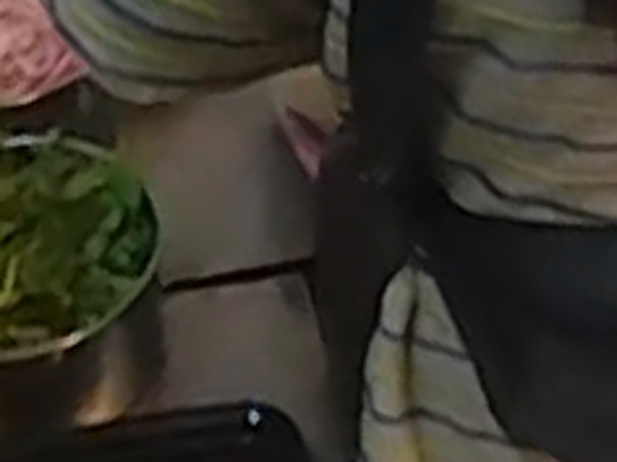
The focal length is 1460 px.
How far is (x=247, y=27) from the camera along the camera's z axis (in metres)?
0.622

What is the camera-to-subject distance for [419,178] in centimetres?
64.5

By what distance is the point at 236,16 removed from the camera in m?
0.616

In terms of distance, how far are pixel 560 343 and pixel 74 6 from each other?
25.2 cm

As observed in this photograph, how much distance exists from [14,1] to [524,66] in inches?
20.77

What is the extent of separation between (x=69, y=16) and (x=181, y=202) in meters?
0.339

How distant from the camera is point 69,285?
811 millimetres

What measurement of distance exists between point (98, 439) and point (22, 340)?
6.6 cm

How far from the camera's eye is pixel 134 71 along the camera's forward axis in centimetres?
65.3

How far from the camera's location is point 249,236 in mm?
1005

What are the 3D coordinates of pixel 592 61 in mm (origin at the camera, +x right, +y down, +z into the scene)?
(101, -61, 518)

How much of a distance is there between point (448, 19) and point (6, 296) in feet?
1.215

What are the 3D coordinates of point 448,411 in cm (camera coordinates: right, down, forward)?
(6.9, 9.0, 72.1)

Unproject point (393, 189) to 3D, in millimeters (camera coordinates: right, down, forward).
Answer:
(39, -19, 675)

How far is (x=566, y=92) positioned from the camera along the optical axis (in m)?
0.541

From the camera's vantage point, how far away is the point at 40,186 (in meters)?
0.859

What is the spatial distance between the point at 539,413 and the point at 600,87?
18.0 centimetres

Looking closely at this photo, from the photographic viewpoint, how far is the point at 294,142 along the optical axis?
1.025m
